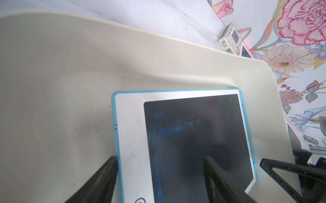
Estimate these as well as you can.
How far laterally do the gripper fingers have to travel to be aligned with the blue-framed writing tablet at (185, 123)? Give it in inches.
Best guess: 1.1 inches right.
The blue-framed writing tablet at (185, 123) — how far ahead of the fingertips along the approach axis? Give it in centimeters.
4.9 centimeters ahead.
